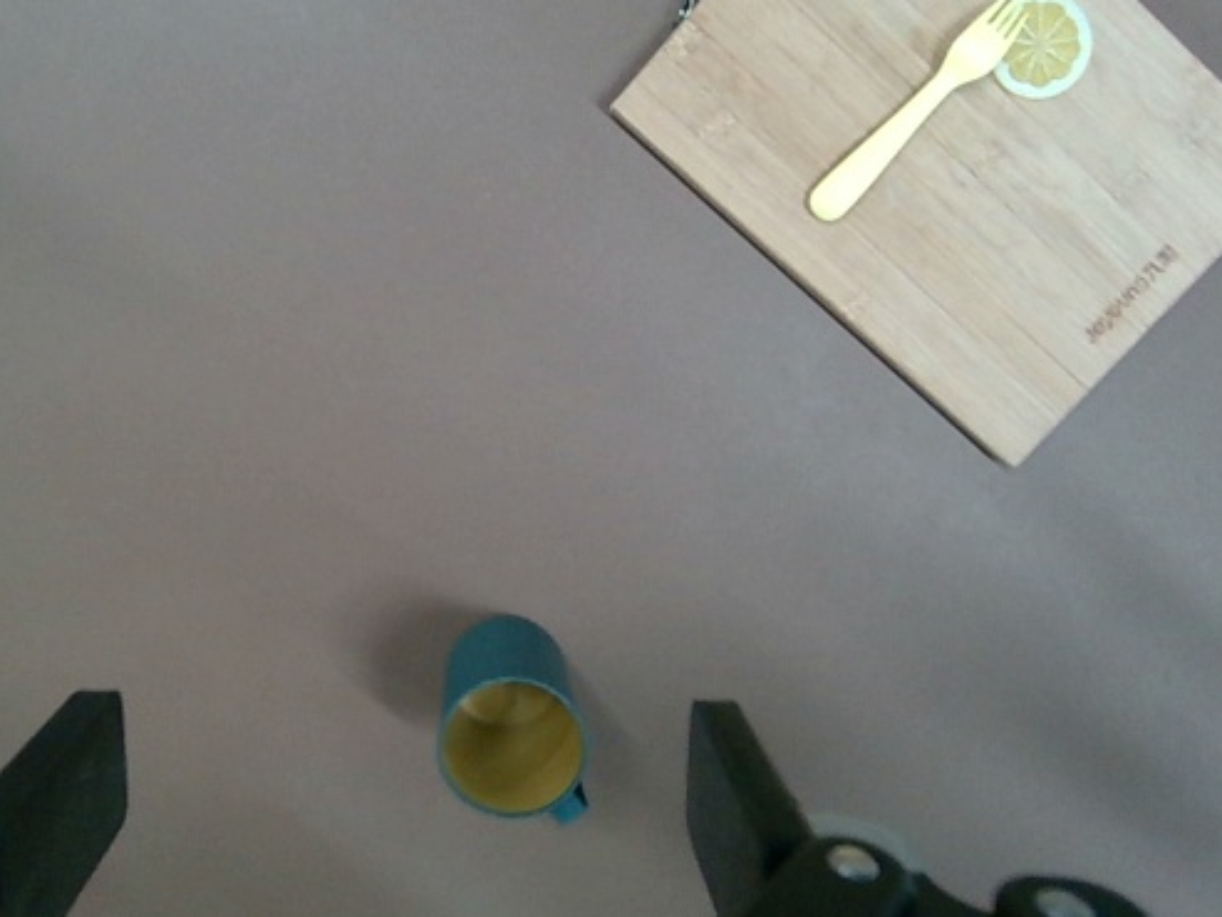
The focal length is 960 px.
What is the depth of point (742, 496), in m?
0.598
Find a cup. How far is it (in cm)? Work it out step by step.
Location: (514, 734)
Endpoints: (511, 817), (519, 618)
Apparent size = sqrt((519 - 511)^2 + (817 - 618)^2) = 199 px
Real size ≈ 11.5 cm
Depth = focal length * real size / apparent size = 960 * 11.5 / 199 = 55.5 cm
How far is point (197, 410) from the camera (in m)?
0.588
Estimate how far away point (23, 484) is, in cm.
59.3
